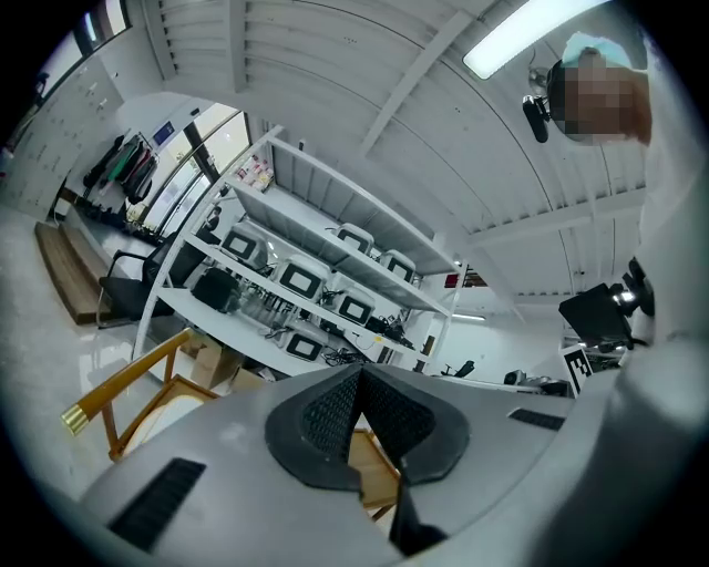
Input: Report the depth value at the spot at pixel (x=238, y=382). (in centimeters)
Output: Roughly 77.3 cm
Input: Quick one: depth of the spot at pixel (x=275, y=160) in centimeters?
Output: Roughly 109.4 cm
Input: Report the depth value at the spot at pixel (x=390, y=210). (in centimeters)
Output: Roughly 116.6 cm
